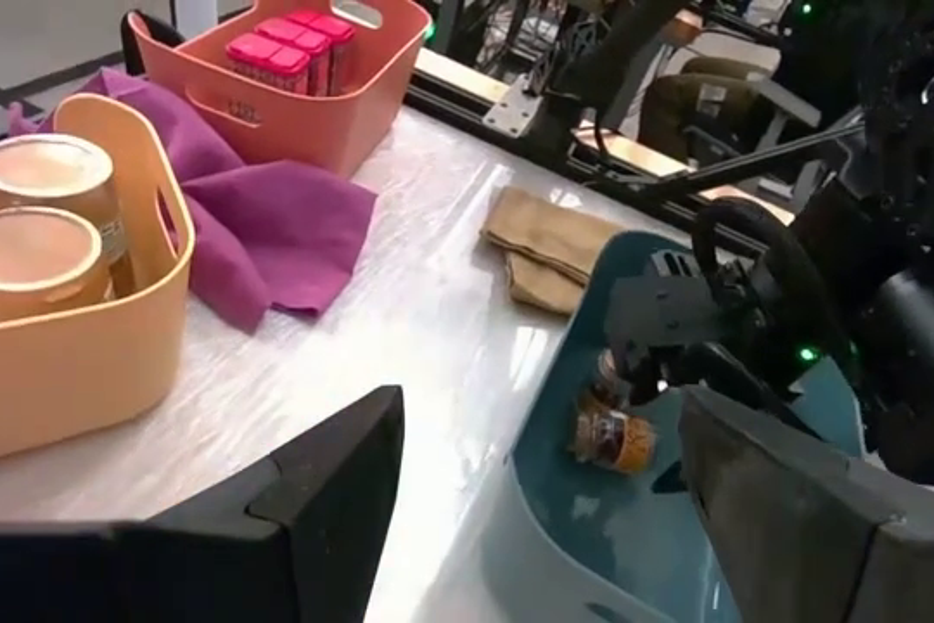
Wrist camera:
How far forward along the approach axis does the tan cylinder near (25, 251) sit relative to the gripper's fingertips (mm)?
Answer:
Approximately 157 mm.
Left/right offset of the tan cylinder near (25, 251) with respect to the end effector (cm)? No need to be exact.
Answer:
Best guess: 23 cm left.
